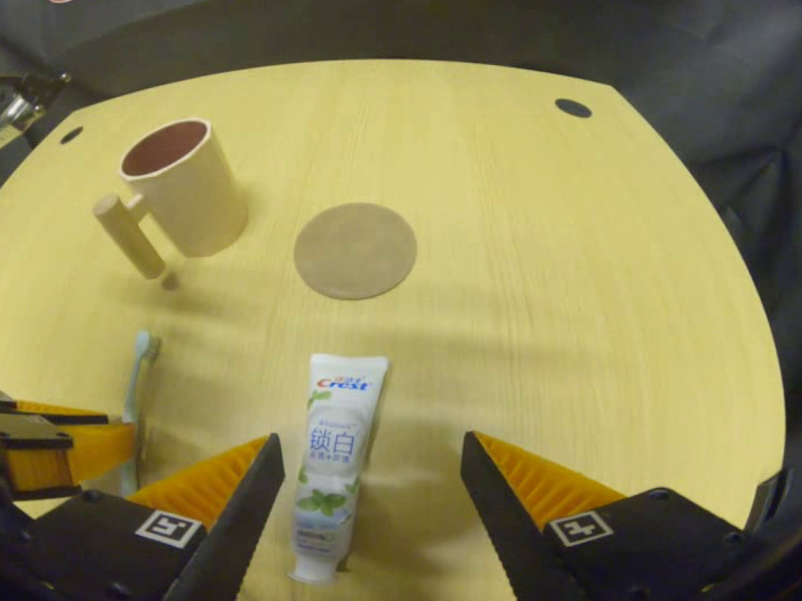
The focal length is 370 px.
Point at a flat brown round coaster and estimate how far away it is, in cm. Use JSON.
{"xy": [354, 251], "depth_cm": 25.1}
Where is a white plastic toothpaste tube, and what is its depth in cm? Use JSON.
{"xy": [334, 458], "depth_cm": 14.7}
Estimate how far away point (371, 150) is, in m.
0.319
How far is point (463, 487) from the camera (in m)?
0.160
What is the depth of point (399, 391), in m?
0.194
